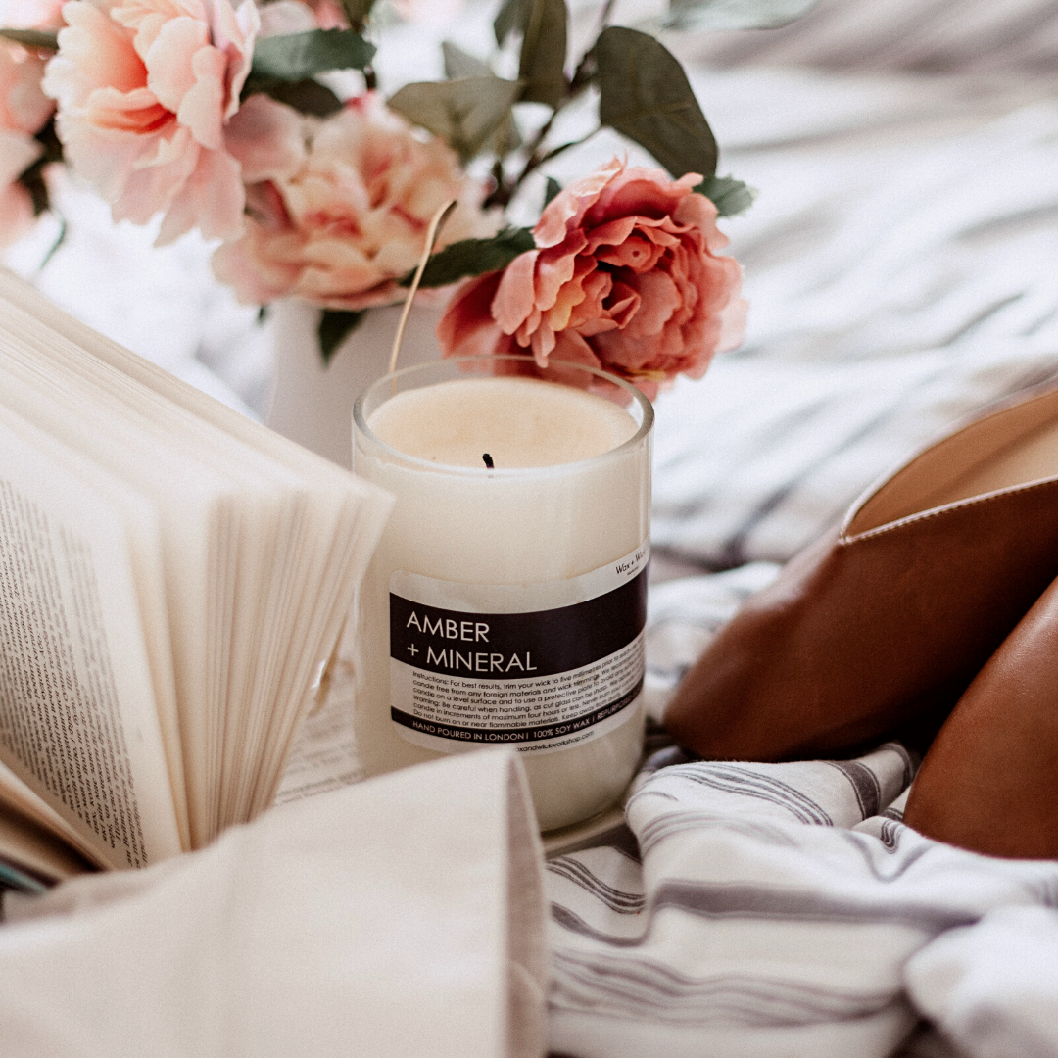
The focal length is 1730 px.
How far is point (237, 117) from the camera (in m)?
0.481
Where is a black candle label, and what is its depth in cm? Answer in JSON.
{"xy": [516, 657], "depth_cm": 43.0}
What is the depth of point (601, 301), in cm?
44.9
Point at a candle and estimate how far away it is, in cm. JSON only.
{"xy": [505, 576], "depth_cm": 42.5}
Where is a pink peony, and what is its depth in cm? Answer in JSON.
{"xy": [610, 283], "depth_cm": 44.5}
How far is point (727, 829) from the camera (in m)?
0.404
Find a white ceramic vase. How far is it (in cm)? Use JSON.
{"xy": [346, 372], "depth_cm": 54.2}
